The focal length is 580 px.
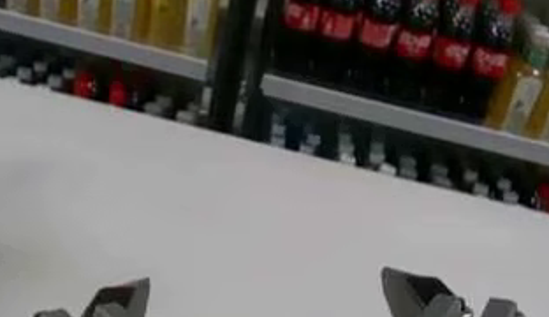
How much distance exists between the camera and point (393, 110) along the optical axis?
1105mm

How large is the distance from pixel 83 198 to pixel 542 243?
432 millimetres

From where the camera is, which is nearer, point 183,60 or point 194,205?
point 194,205

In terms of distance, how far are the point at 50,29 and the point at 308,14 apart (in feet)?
1.636

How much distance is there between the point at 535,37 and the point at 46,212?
94.0cm

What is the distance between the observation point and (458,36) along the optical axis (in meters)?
1.076

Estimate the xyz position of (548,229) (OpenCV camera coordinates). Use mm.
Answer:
(280, 73, 602)

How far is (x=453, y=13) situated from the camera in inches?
42.04

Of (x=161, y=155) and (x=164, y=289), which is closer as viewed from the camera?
(x=164, y=289)

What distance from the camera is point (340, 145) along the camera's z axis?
1.236 meters

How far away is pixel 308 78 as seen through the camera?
1.131 metres

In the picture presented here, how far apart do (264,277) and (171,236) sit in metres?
0.079

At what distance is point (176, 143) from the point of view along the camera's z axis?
1.922 feet

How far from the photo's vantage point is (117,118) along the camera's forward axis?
0.605 meters

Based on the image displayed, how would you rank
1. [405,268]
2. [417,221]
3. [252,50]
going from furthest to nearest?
[252,50]
[417,221]
[405,268]

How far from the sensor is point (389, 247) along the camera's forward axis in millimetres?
502

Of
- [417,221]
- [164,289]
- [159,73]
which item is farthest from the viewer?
[159,73]

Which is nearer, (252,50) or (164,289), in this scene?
(164,289)

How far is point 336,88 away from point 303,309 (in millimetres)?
754

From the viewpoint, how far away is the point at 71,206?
45.0 cm

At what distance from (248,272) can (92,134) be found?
0.232 meters

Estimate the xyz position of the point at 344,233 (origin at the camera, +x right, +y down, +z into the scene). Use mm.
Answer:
(60, 65, 506)

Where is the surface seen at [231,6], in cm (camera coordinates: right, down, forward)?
(-7.3, -25.6, 98.0)
